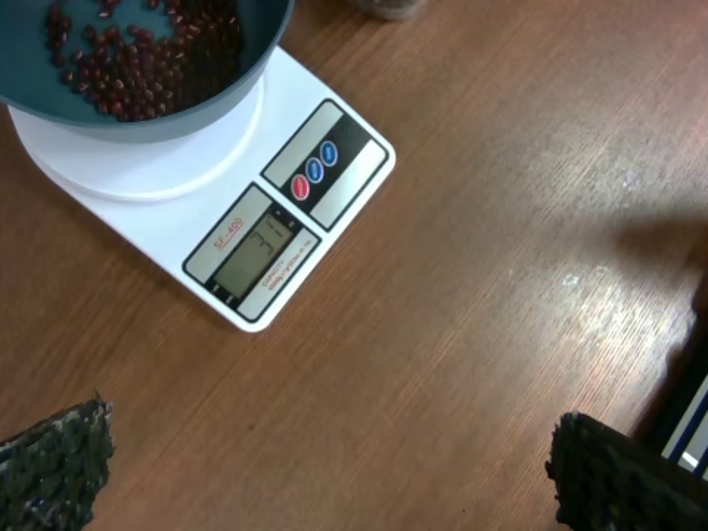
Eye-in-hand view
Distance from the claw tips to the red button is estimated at 0.222 metres.
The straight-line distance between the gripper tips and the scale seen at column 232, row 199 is 0.217 metres.
